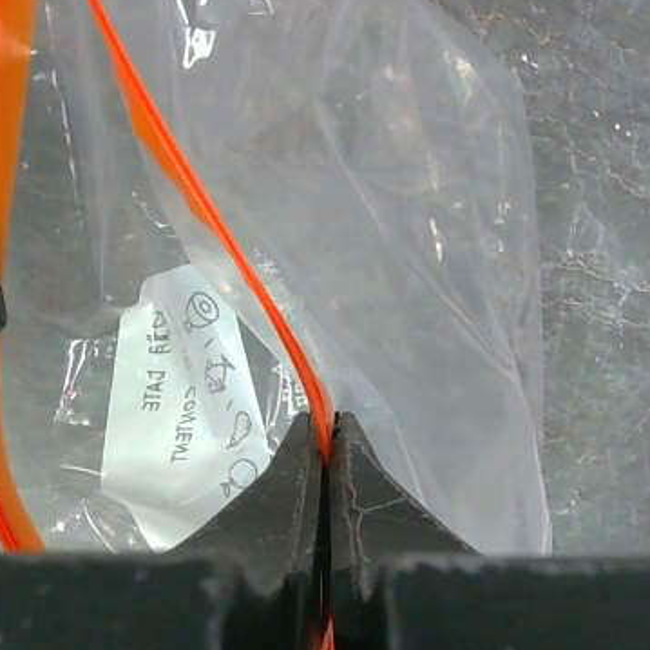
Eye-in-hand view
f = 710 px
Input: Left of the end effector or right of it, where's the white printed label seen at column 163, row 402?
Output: For alignment with the white printed label seen at column 163, row 402, the direction of travel is left.
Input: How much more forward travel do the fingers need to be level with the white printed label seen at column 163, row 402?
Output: The remaining forward travel before the fingers are even with the white printed label seen at column 163, row 402 is 0.087m.
